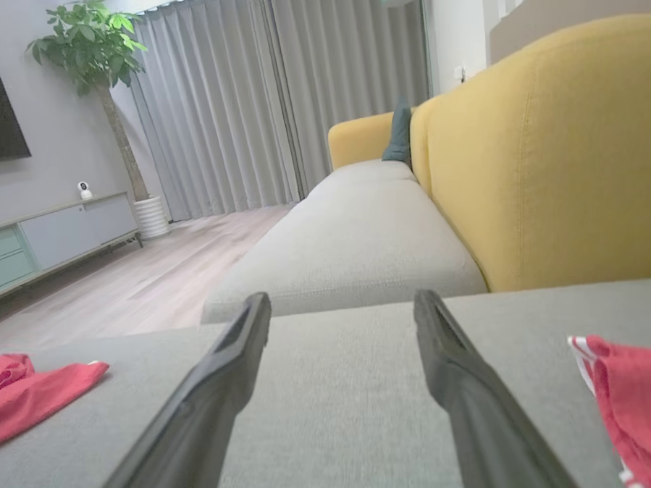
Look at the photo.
Query: Does point (46, 156) lie farther from the camera than point (298, 102)?
Result: Nope
Query: Looking at this photo, what's the depth of point (158, 34) (m)? Reply in plain English.
Result: Its depth is about 3.68 m.
Query: Say which is more distant from the camera: point (301, 35) or point (444, 48). Reply in plain English.
Result: That would be point (301, 35).
Query: Of point (420, 160) and point (454, 158), which lies nearer to the camera? Reply in plain English.
Result: Point (454, 158) is nearer.
Query: what's the real distance point (298, 102) to point (158, 34)
Answer in m. Reply in plain English.
Result: I'd say 1.52 m.
